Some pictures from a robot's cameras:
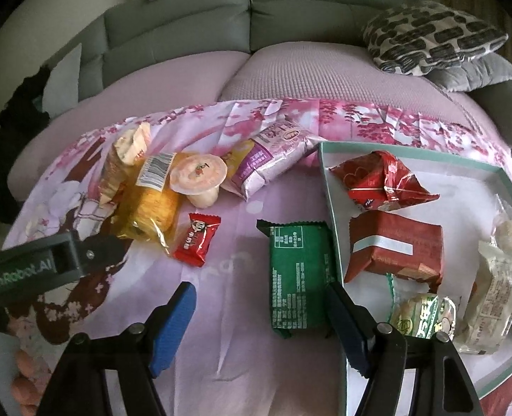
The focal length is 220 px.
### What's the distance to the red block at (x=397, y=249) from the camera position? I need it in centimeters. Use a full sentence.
The picture puts the red block at (x=397, y=249) at a depth of 11.8cm.

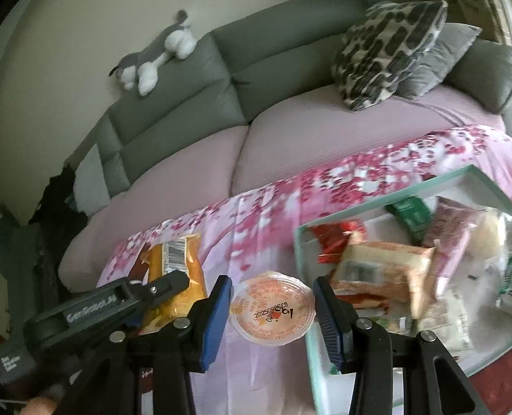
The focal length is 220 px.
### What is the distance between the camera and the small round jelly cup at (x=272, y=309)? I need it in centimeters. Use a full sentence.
In camera coordinates, the small round jelly cup at (x=272, y=309) has a depth of 11.3cm.

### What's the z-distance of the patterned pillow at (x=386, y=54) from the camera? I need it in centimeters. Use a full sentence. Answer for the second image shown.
The distance from the camera to the patterned pillow at (x=386, y=54) is 37.0cm.

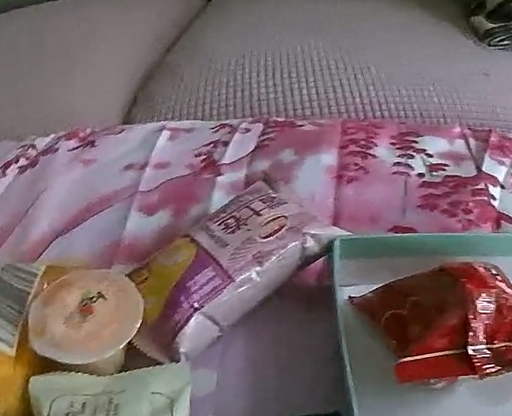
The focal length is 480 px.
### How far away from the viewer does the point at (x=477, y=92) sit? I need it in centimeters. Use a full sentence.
The distance between the camera and the point at (x=477, y=92) comes out to 39.1cm.

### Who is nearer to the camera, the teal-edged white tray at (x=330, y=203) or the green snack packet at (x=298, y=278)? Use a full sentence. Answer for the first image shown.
Looking at the teal-edged white tray at (x=330, y=203) and the green snack packet at (x=298, y=278), what sits nearer the lens is the green snack packet.

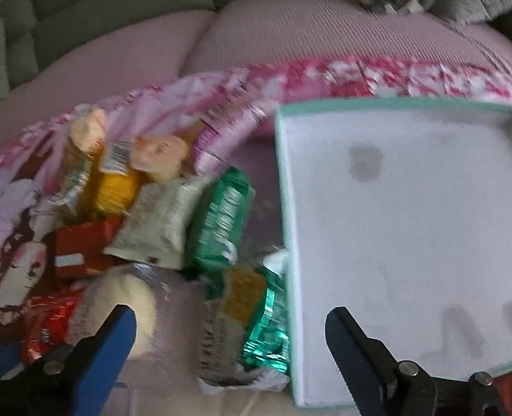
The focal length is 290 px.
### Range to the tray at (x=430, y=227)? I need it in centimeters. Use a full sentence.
The z-distance from the camera to the tray at (x=430, y=227) is 18.4cm.

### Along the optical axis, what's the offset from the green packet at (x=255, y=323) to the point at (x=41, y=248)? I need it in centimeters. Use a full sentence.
Compared with the green packet at (x=255, y=323), the point at (x=41, y=248) is farther from the lens by 11.7cm.

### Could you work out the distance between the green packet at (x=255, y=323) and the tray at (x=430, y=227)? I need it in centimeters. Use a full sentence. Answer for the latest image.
Measured in 3D, the distance from the green packet at (x=255, y=323) to the tray at (x=430, y=227) is 14.7cm.

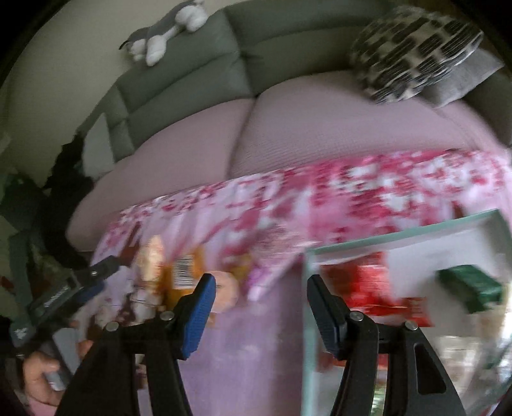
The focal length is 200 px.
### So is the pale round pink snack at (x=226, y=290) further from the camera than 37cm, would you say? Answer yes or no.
no

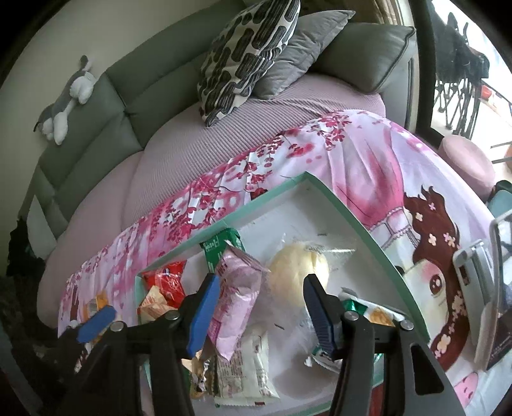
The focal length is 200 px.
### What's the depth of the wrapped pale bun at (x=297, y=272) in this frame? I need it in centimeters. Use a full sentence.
The camera is separated from the wrapped pale bun at (x=297, y=272) by 15.2cm.

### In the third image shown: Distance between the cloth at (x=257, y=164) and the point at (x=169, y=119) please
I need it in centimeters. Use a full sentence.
The cloth at (x=257, y=164) and the point at (x=169, y=119) sit about 14.3cm from each other.

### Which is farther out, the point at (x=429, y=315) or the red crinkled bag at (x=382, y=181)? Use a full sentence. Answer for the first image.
In terms of distance to the camera, between the point at (x=429, y=315) and the red crinkled bag at (x=382, y=181) the larger belongs to the red crinkled bag at (x=382, y=181).

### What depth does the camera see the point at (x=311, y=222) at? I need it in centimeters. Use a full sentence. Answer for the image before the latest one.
The distance between the lens and the point at (x=311, y=222) is 23.9cm.

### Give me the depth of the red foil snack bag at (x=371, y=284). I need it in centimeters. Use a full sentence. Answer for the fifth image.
The red foil snack bag at (x=371, y=284) has a depth from the camera of 13.2cm.

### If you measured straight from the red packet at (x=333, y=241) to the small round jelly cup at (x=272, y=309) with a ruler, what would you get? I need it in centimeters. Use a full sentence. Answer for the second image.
The red packet at (x=333, y=241) and the small round jelly cup at (x=272, y=309) are 14.0cm apart.

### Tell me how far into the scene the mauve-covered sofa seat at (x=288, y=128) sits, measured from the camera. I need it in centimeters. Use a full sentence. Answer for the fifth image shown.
The depth at the mauve-covered sofa seat at (x=288, y=128) is 38.8cm.

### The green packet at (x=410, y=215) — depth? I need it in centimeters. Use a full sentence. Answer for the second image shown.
The camera is separated from the green packet at (x=410, y=215) by 21.5cm.

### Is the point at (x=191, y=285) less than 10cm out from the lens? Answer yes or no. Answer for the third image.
no

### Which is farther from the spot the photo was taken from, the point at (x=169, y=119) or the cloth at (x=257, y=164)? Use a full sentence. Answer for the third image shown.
Between the point at (x=169, y=119) and the cloth at (x=257, y=164), the one lying at greater depth is the point at (x=169, y=119).

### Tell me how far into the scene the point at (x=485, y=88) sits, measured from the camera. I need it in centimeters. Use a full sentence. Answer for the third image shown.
In camera coordinates, the point at (x=485, y=88) has a depth of 39.6cm.

